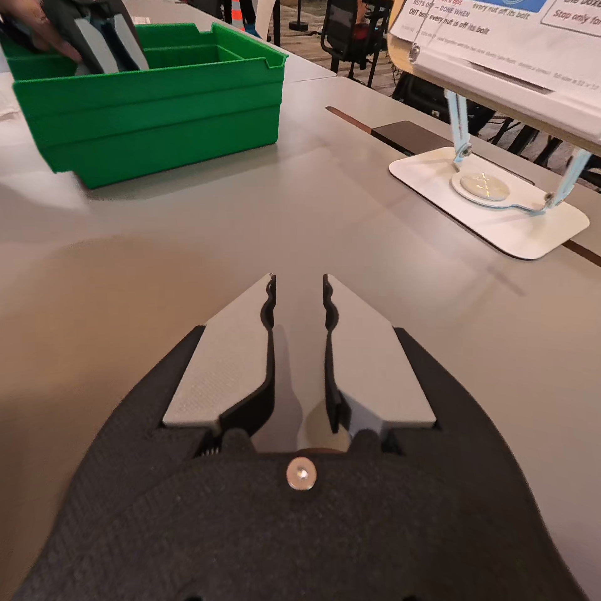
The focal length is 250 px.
Estimate the camera's range to the green bin @ (156, 123). 285 mm
Please determine whether the surface at (187, 320) is closer to the camera than the grey table @ (195, 247). Yes
What's the distance from my viewpoint to the dark strip @ (406, 136)? 445 mm
What depth would a depth sensor at the camera report for the printed sheet @ (507, 42)? 209 mm
Quick one: depth of the surface at (479, 115)? 1758 mm
the camera and the white stand @ (487, 201) more than 100 mm apart? Yes
distance from camera to the surface at (598, 92)? 176 mm
Give me the depth of the surface at (210, 444). 62 mm
